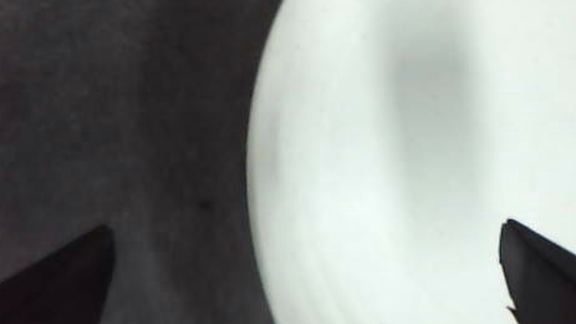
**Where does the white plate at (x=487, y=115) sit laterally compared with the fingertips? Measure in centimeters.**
6.0 centimeters right.

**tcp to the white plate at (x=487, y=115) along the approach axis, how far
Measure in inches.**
2.9 inches.

